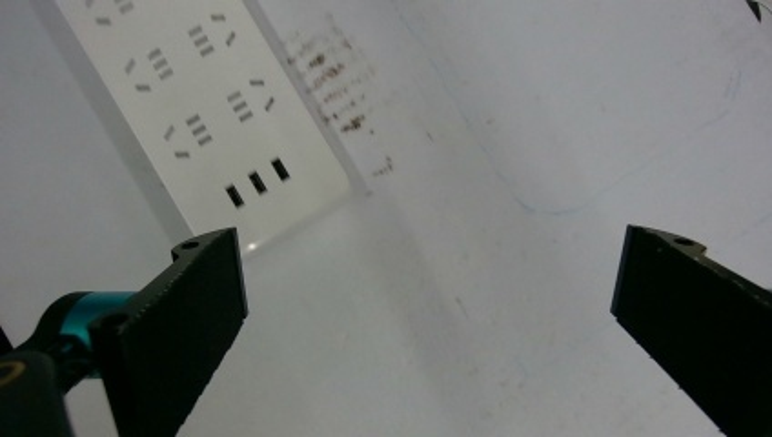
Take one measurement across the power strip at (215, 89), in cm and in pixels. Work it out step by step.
Actual size: about 8.7 cm
Edge pixels: (135, 138), (274, 54)
Size in the image = sqrt((274 - 135)^2 + (138 - 54)^2) = 162 px
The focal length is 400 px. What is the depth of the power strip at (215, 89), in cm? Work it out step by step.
Distance = focal length * actual size / size in the image = 400 * 8.7 / 162 = 21.5 cm
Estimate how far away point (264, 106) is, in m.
0.213
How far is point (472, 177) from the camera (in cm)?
24.4
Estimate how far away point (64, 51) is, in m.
0.238
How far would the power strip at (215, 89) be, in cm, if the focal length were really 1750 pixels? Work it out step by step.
Distance = focal length * actual size / size in the image = 1750 * 8.7 / 162 = 94.0 cm
